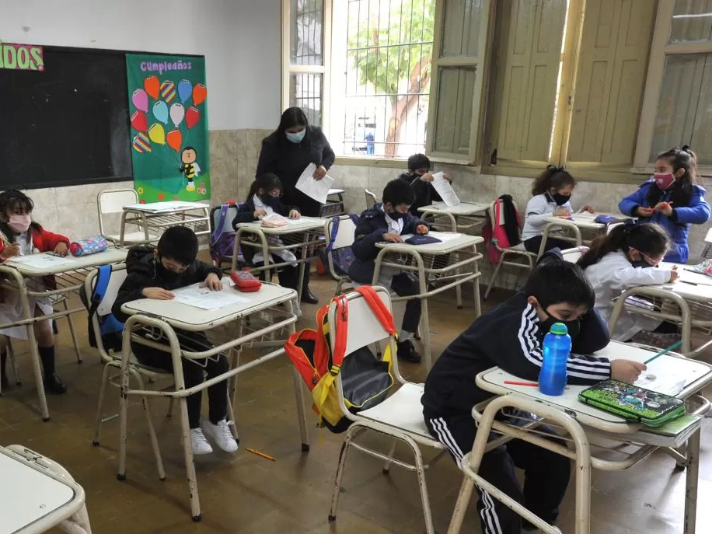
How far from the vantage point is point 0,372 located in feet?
10.0

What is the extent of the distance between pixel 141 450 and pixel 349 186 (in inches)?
163

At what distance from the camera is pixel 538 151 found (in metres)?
4.88

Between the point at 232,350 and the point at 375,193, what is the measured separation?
11.8 feet

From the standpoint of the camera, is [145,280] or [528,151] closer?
[145,280]

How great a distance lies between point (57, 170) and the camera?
5.11 metres

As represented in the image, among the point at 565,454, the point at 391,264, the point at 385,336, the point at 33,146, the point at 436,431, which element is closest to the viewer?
the point at 565,454

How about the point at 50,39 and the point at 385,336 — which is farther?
the point at 50,39

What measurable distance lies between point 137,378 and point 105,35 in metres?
4.24

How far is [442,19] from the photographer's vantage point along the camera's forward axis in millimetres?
5140

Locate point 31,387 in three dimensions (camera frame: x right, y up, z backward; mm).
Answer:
(-1773, -658, -3170)

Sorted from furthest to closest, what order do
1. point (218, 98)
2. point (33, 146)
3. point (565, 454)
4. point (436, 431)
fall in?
point (218, 98), point (33, 146), point (436, 431), point (565, 454)

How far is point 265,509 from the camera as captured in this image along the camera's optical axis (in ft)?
7.23

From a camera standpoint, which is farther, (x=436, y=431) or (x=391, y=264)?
(x=391, y=264)

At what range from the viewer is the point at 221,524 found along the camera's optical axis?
2.11 m

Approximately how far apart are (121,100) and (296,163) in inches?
82.7

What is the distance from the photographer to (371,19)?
617 centimetres

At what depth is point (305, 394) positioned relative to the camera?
123 inches

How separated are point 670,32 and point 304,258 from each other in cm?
305

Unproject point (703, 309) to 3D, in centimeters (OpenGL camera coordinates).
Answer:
(164, -20, -278)

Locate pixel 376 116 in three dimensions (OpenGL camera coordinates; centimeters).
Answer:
(22, 163, -631)

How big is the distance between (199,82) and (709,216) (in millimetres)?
4890

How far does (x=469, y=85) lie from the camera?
5088 mm
